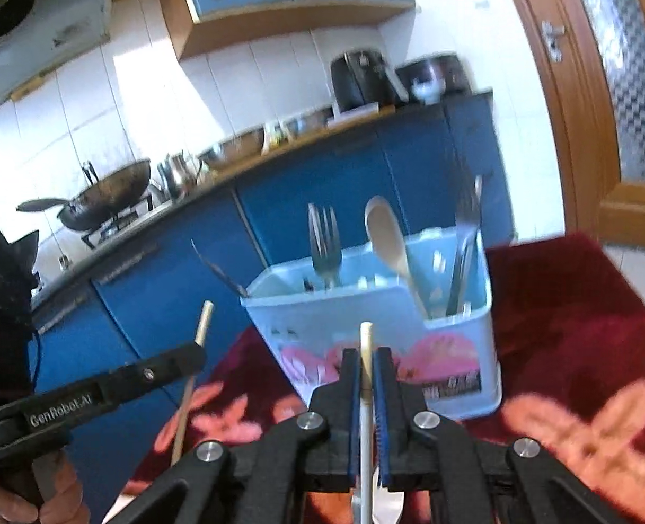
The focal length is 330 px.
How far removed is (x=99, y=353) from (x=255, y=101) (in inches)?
42.61

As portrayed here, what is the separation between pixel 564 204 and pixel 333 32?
4.635ft

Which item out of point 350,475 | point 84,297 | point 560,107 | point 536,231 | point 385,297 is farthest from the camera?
point 536,231

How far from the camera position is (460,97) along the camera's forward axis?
1.106 metres

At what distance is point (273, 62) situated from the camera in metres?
1.221

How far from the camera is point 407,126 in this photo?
3.243ft

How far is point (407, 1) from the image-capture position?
1.180m

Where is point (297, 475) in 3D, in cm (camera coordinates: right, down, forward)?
(-0.7, 4.7, 6.1)

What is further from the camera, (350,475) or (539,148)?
(539,148)

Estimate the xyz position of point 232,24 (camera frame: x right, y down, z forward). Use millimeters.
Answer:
(-346, -837, 895)

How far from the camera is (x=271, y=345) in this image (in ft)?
0.898

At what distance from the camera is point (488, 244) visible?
1.355 metres

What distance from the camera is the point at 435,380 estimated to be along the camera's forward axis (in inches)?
8.76

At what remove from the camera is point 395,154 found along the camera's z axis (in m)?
0.974

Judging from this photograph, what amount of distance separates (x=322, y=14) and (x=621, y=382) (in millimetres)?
1506

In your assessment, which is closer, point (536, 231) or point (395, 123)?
point (395, 123)

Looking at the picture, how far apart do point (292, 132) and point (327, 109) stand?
0.510ft

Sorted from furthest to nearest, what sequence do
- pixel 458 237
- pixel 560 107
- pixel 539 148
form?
1. pixel 539 148
2. pixel 560 107
3. pixel 458 237

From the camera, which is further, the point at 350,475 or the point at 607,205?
the point at 607,205

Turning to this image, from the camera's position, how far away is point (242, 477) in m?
0.063

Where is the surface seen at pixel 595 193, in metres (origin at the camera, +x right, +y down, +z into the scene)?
(1.191, -0.325, 1.039)

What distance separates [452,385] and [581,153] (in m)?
1.398

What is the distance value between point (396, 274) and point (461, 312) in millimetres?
61
